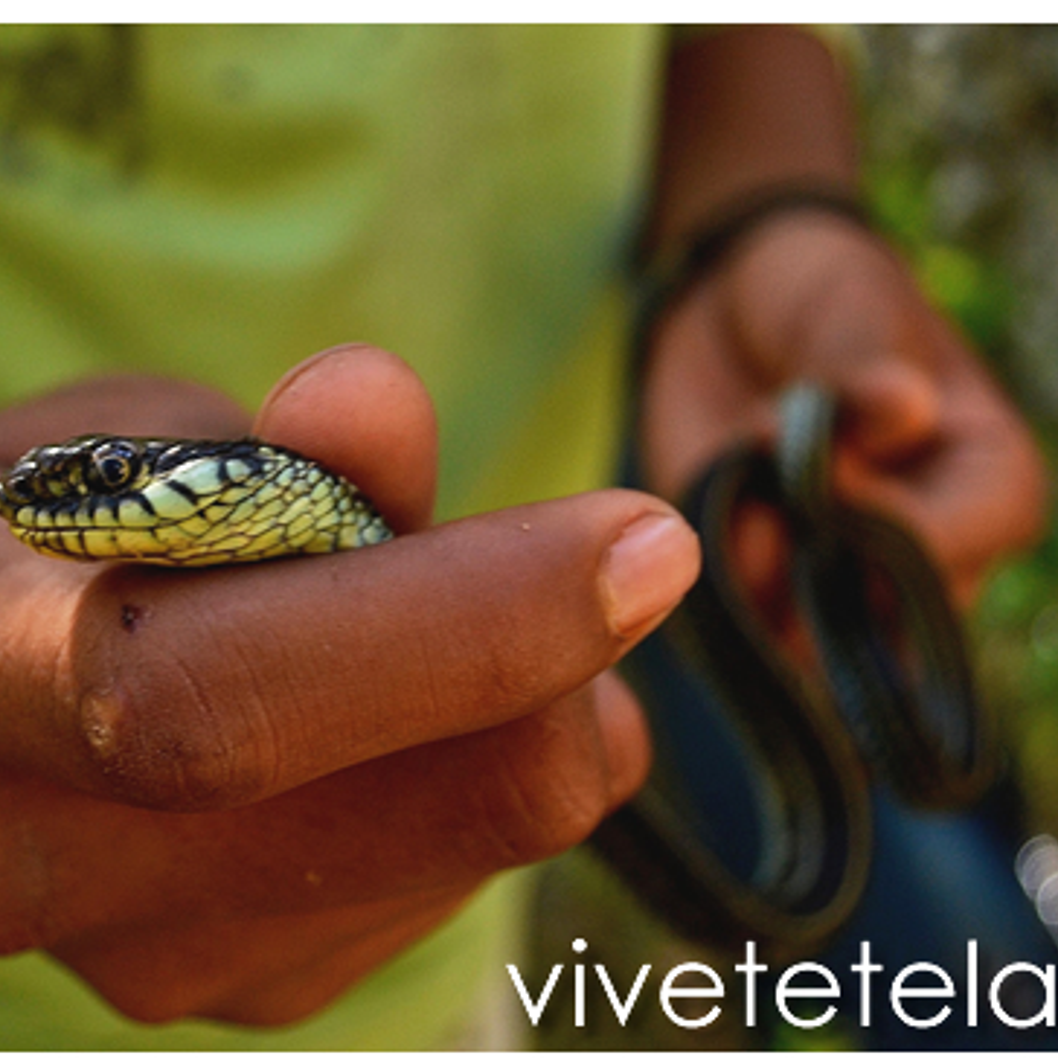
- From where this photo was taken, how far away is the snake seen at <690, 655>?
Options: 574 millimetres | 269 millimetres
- 269 millimetres
